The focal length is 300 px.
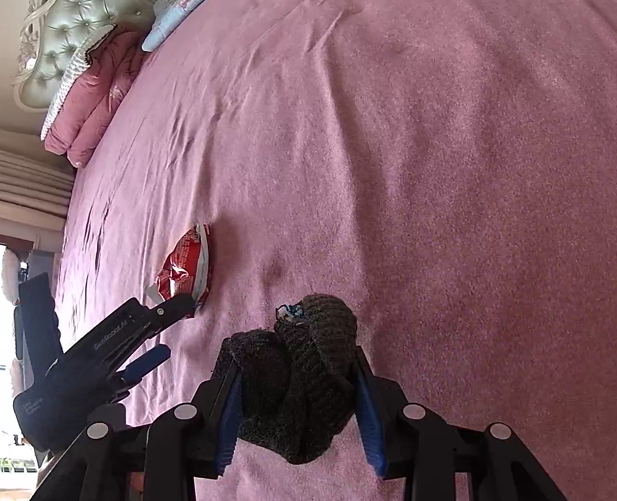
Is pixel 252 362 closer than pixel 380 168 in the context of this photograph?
Yes

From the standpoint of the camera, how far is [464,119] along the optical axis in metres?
0.15

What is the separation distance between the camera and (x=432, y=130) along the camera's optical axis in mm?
165

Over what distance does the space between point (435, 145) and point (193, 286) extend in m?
0.22

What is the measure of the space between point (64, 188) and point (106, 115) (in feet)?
3.33

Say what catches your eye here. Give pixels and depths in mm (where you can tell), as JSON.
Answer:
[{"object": "tufted headboard", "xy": [90, 11]}, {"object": "bedspread", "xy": [470, 172], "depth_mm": 147}]

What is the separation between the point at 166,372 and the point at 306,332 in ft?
0.87

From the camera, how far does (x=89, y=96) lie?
2.850 ft

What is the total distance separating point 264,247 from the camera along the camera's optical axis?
0.23 m

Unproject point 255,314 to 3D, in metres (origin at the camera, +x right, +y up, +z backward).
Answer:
(-0.041, -0.049, -0.223)

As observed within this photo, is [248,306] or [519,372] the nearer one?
[519,372]

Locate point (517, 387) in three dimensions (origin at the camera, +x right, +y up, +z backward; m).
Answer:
(0.103, -0.063, -0.108)

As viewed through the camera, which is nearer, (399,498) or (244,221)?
(399,498)

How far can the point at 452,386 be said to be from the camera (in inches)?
5.04

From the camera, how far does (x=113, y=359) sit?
0.536 ft

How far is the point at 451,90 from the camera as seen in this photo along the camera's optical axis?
16.0cm

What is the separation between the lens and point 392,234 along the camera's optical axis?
0.17m

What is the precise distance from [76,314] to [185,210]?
0.67 meters
